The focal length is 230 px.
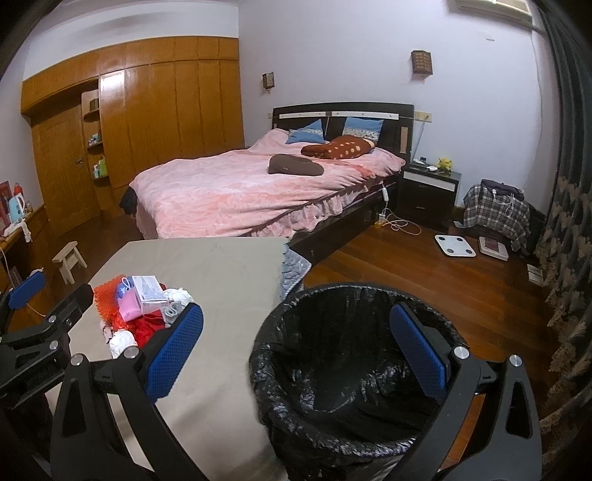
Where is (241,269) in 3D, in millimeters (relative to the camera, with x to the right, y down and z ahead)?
(-127, 61, 513)

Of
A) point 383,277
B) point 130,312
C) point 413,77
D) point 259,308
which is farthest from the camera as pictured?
point 413,77

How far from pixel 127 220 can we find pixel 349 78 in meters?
3.076

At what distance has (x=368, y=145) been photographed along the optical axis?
176.5cm

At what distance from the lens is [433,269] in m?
1.211

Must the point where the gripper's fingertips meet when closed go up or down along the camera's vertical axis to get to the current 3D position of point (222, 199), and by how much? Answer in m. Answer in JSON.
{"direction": "up", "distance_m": 0.216}

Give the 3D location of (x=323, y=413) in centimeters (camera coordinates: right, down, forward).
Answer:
(5.2, 32.6, 34.3)

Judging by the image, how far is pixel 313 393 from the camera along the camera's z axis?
39.0cm

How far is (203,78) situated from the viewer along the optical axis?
2.555m

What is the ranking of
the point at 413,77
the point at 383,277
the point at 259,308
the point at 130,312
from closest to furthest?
the point at 130,312 < the point at 259,308 < the point at 383,277 < the point at 413,77

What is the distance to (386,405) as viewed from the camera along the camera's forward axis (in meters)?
0.316

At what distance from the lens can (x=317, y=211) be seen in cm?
121.0

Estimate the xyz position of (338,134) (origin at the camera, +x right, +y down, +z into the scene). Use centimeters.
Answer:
(44.2, -114.2, 216.2)

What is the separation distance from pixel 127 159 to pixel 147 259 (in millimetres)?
2793

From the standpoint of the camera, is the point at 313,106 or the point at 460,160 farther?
the point at 313,106

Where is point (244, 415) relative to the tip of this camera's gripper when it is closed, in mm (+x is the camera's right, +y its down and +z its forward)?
(-69, 187, 96)

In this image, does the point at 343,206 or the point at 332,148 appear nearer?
the point at 343,206

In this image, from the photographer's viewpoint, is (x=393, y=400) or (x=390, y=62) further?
(x=390, y=62)

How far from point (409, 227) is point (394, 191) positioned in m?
0.339

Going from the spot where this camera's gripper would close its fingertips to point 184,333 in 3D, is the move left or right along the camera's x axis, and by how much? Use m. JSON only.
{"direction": "left", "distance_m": 0.053}

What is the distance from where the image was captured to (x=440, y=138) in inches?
62.08

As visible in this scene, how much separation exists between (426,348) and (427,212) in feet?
6.176

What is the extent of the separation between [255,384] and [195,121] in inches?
140.02

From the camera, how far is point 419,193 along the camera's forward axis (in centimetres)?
161.8

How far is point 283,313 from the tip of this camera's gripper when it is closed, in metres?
0.241

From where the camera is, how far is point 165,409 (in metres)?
0.216

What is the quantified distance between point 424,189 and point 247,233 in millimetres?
1442
